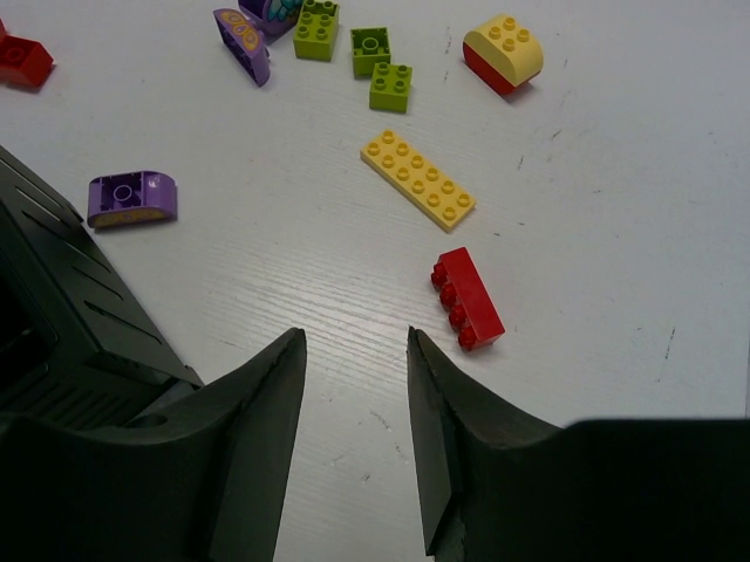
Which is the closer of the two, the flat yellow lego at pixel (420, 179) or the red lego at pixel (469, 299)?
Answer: The red lego sits closer.
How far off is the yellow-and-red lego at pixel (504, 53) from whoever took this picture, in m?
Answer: Its depth is about 0.360 m.
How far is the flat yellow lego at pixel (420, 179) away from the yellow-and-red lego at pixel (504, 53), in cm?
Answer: I get 12.4 cm.
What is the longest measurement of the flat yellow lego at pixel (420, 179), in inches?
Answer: 3.8 in end to end.
